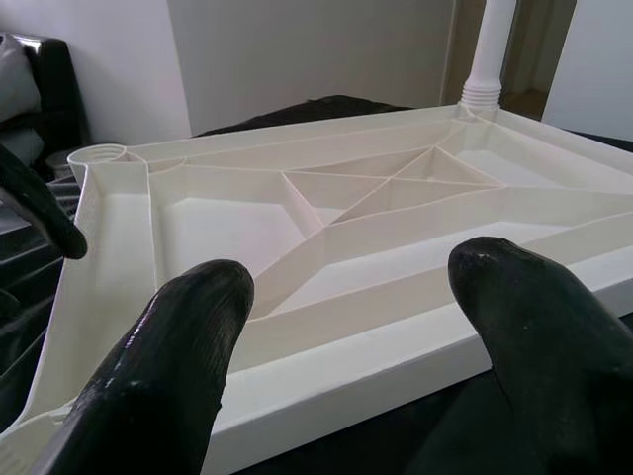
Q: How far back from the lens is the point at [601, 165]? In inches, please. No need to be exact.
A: 11 in.
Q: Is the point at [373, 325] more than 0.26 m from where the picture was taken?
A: No.
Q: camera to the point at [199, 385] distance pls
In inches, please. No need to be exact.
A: 3 in.
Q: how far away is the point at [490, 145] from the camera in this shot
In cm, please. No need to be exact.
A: 40 cm.
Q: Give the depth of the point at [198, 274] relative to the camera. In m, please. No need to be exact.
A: 0.09 m.
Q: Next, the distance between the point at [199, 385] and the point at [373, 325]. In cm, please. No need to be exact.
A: 11 cm.
